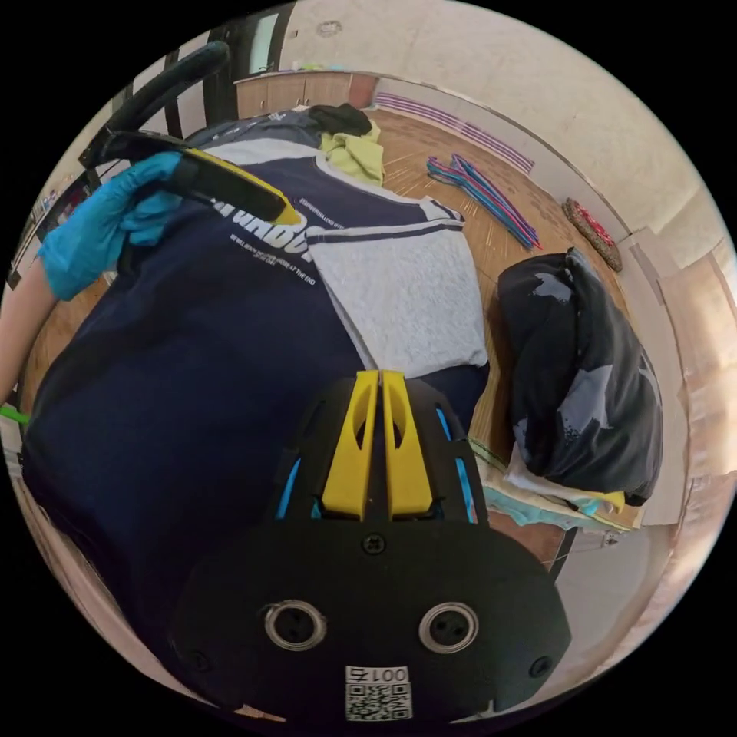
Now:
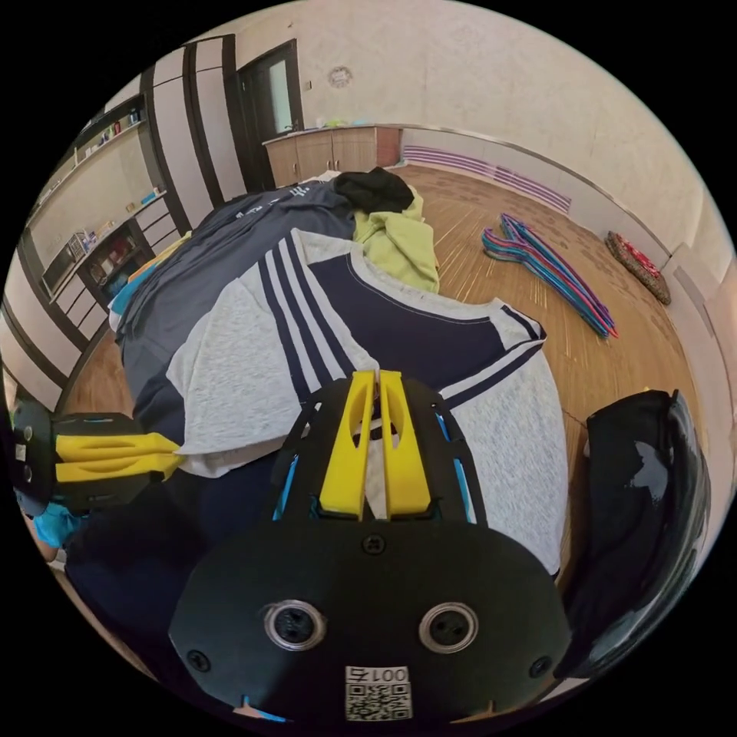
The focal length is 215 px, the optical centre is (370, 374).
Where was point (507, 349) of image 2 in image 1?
[429, 220]
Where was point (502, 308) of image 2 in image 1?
[431, 201]
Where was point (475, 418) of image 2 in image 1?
[401, 248]
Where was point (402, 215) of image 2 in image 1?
[360, 138]
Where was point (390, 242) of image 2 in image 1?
[348, 154]
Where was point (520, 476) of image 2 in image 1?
[437, 284]
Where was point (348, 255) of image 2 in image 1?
[314, 157]
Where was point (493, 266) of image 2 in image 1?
[432, 183]
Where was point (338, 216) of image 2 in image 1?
[309, 133]
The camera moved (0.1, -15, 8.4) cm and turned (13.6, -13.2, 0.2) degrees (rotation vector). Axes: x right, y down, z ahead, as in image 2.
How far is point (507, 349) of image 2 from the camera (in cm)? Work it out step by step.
In image 1: (429, 220)
Lens distortion: too large to triangulate
Estimated depth ≈ 23.1 cm
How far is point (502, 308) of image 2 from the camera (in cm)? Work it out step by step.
In image 1: (431, 201)
Lens distortion: too large to triangulate
Estimated depth ≈ 26.7 cm
